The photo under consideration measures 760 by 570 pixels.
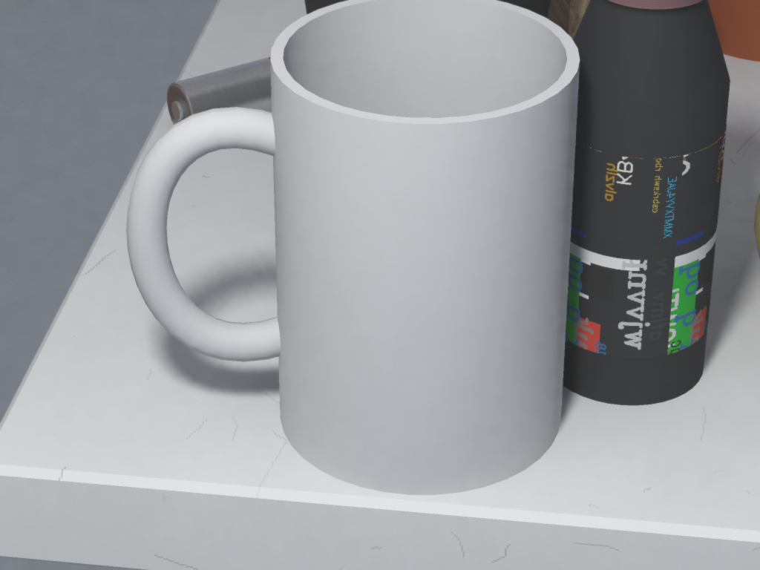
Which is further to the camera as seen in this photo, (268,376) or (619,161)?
(268,376)

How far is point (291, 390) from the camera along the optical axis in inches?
21.76

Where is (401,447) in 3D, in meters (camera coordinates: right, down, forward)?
(0.005, 0.040, 0.537)

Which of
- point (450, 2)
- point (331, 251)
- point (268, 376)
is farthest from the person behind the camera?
point (268, 376)

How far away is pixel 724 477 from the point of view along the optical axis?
551 mm

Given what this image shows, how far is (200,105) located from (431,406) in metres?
0.20

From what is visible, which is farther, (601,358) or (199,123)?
(601,358)

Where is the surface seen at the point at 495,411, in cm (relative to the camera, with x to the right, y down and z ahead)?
(2.8, 3.1, 53.7)

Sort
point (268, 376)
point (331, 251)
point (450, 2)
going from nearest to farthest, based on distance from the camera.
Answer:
point (331, 251) → point (450, 2) → point (268, 376)

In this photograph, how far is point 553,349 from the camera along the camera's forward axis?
21.47 inches

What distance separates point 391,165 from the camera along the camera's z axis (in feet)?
1.63

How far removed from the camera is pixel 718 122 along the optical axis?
545 mm

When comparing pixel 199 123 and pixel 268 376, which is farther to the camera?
pixel 268 376

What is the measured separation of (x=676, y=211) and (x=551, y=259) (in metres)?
0.04

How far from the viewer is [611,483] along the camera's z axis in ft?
1.80

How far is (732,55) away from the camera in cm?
76.3

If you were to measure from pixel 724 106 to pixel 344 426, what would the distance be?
12.4cm

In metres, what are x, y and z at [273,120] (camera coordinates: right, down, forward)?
(-0.026, -0.039, 0.525)

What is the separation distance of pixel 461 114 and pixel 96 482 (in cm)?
13.2

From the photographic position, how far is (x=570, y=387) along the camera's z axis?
584 mm

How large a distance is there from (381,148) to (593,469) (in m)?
0.11

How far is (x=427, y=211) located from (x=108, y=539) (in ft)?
0.42

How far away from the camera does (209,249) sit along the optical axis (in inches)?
25.51
